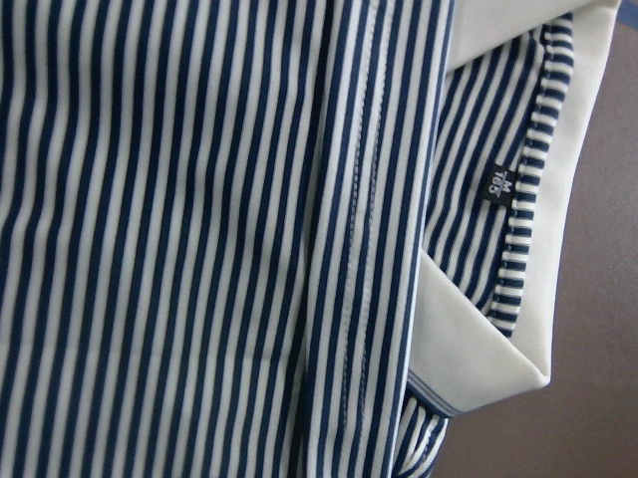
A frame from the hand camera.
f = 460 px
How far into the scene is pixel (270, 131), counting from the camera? 150 millimeters
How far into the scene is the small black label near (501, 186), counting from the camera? 175 millimeters
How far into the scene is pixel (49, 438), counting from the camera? 141 millimeters
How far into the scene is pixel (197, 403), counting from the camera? 152 millimeters
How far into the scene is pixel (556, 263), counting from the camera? 185 millimeters
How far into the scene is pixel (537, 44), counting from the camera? 173 millimeters
